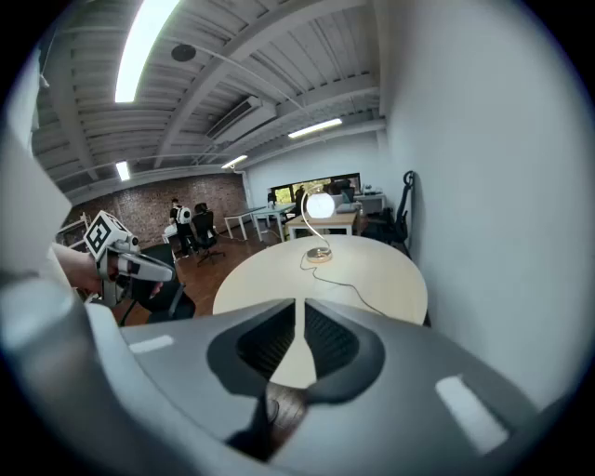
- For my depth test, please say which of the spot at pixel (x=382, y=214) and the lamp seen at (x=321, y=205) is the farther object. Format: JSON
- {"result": "spot at pixel (x=382, y=214)"}
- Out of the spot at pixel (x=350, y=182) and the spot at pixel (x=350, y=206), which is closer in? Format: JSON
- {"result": "spot at pixel (x=350, y=206)"}
